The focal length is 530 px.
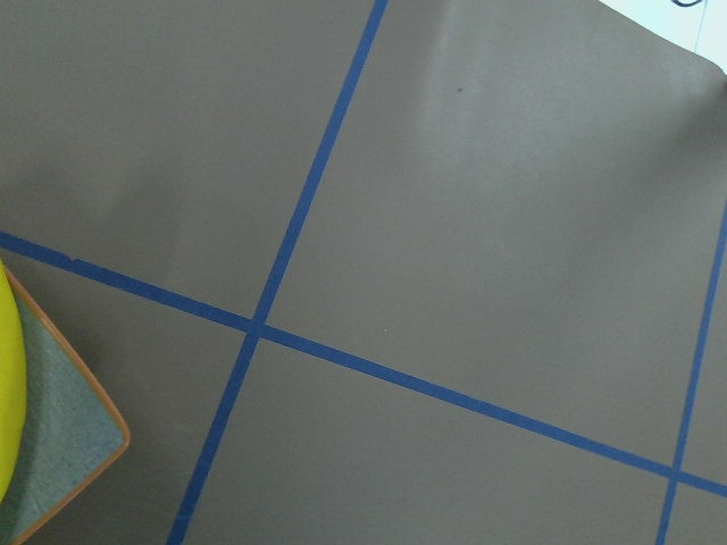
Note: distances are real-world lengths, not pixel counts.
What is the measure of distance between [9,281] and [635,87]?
0.541 m

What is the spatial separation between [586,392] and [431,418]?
148 mm

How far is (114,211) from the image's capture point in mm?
371

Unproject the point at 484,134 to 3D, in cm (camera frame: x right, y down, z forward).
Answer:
(10.5, -12.2, 45.7)

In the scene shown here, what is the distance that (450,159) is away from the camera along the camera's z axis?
1.463 feet

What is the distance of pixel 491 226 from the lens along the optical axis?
0.451 metres

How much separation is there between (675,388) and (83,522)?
1.637 ft

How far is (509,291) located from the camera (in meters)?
0.450

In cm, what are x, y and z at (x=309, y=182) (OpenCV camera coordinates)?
(-4.2, -7.2, 41.1)

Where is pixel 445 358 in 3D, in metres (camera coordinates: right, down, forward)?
(0.067, 0.068, 0.429)

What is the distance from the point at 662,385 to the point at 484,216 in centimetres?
23.3

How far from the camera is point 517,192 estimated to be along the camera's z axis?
1.513 ft

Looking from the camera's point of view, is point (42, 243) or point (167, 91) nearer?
point (42, 243)

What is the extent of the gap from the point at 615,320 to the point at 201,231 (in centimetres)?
36.5

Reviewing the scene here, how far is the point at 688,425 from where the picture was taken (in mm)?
489

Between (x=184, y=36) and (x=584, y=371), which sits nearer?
(x=184, y=36)

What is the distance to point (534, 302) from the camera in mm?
456

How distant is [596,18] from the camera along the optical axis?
19.76 inches

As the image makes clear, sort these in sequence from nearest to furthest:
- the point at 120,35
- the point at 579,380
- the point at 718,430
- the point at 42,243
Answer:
the point at 42,243, the point at 120,35, the point at 579,380, the point at 718,430

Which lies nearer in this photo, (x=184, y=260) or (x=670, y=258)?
(x=184, y=260)

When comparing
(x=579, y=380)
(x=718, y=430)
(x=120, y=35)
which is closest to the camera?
(x=120, y=35)

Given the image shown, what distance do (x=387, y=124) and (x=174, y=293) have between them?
0.704 feet

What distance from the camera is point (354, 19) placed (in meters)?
0.434
